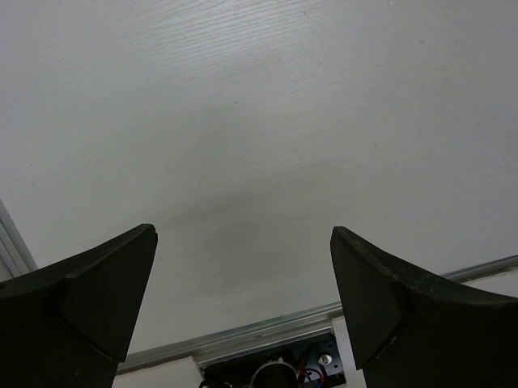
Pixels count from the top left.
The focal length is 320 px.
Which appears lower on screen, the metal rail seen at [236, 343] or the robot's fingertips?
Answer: The metal rail seen at [236, 343]
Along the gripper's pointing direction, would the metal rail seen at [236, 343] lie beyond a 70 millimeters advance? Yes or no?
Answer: No
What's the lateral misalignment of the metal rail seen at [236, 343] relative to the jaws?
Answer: Left by 18 millimeters
